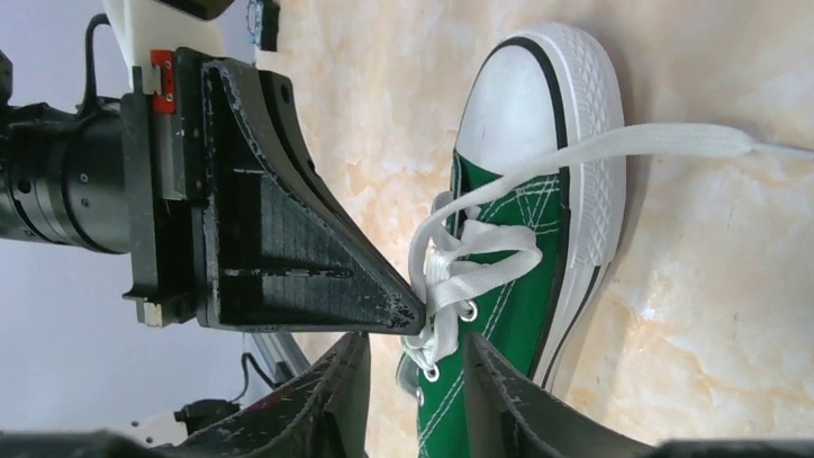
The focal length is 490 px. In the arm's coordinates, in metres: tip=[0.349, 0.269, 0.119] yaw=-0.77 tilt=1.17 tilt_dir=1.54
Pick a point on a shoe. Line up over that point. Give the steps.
Shoe: at (507, 278)
Where the gripper would land: (622, 308)
Gap right in the image ≈ -0.019 m
Gap up in the image ≈ 0.014 m
Image right, in the arm's axes = (cos(yaw), sin(yaw)) = (cos(-0.77), sin(-0.77)) = (0.718, -0.696)
Image up, in the arm's axes = (-sin(yaw), cos(yaw)) = (0.696, 0.718)
Move = gap right × image right + gap up × image up = -0.019 × (0.718, -0.696) + 0.014 × (0.696, 0.718) = (-0.004, 0.023) m
New position = tip + move = (0.349, 0.269) + (-0.004, 0.023) = (0.345, 0.292) m
Distance to move = √((-0.004)² + 0.023²) = 0.023 m
Lined up already (within 0.02 m)? 0.023 ≥ 0.02, so no
